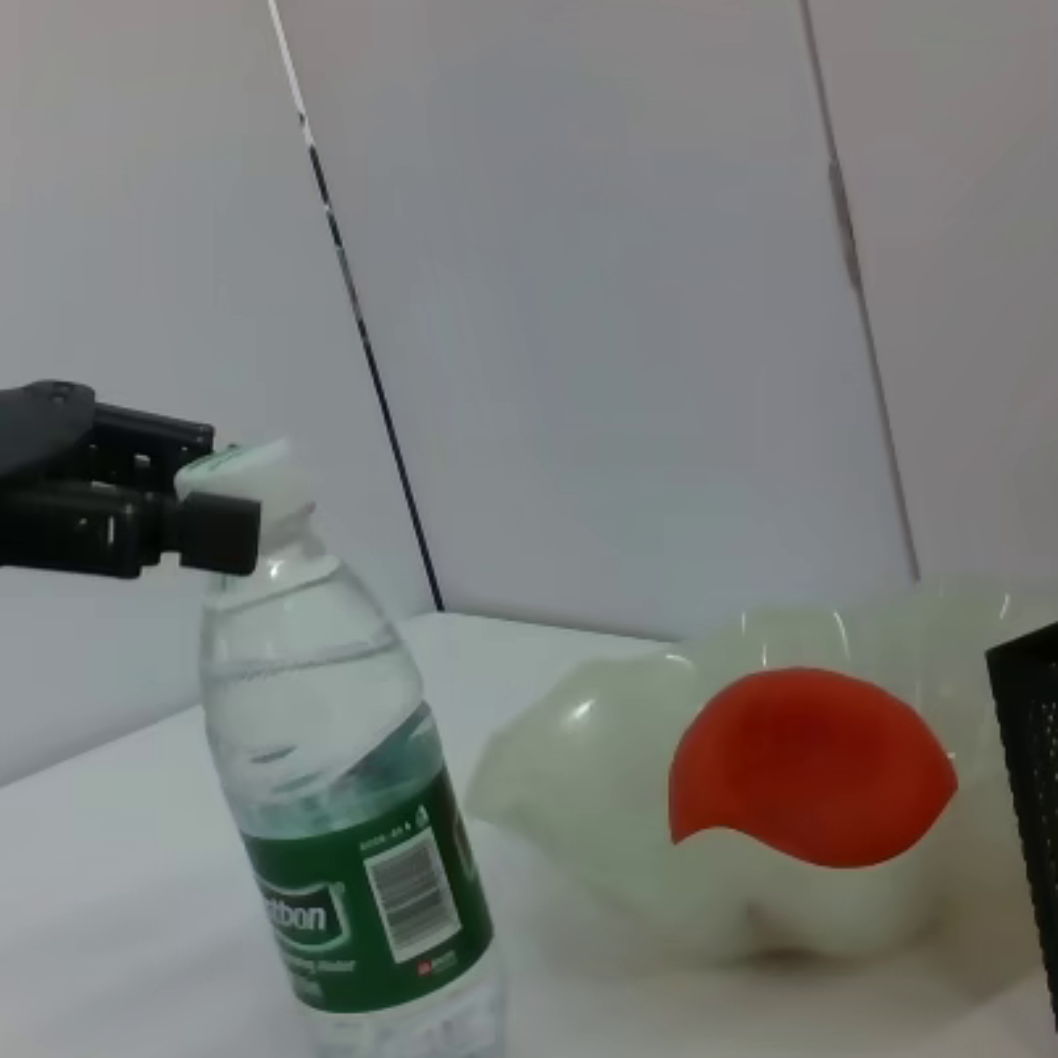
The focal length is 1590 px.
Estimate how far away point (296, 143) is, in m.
0.91
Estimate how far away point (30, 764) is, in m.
0.89
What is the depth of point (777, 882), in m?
0.43
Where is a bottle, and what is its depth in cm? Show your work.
Location: (319, 727)
Endpoints: (230, 805), (437, 743)
Size in pixels = √((437 − 230)² + (805 − 743)²) = 216 px
Actual size ≈ 5.9 cm
Depth = focal length × actual size ÷ size in pixels = 1590 × 5.9 ÷ 216 = 43.4 cm
